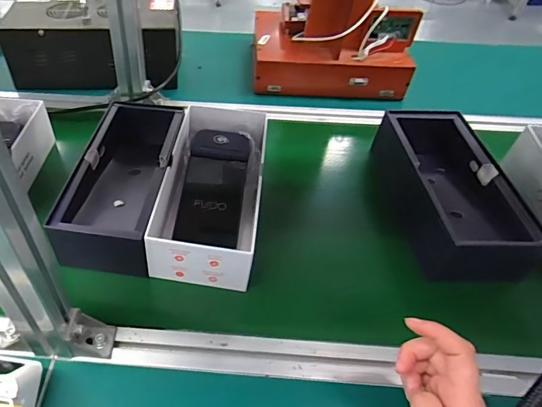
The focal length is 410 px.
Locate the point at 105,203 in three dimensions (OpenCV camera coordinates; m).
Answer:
(-0.211, 0.000, 0.495)

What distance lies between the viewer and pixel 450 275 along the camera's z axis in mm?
512

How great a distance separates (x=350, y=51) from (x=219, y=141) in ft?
1.067

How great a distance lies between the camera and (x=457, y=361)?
33.9cm

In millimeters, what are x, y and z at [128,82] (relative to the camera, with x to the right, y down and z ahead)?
(-235, -198, 654)

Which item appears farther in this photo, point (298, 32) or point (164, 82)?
point (298, 32)

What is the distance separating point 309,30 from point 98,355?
0.644 metres

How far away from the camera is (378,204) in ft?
2.211

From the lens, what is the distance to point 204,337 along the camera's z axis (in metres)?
0.428

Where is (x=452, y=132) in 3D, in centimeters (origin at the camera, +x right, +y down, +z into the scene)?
(25.2, -10.1, 65.2)

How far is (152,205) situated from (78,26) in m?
0.415

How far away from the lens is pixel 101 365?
1.273 feet

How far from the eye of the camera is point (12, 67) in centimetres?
67.2

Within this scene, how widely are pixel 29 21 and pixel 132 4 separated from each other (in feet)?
0.701

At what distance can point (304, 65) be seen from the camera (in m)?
0.752

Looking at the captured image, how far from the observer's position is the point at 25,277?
0.938 ft

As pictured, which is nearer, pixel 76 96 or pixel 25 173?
pixel 25 173

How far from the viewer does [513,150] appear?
0.667 metres

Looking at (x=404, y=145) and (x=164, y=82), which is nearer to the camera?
(x=404, y=145)

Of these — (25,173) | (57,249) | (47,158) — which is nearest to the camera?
(57,249)

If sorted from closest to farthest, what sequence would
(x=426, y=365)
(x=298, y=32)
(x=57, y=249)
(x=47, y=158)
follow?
(x=426, y=365) → (x=57, y=249) → (x=47, y=158) → (x=298, y=32)

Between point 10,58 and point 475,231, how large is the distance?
0.762 metres

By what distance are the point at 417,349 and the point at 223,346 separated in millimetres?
182
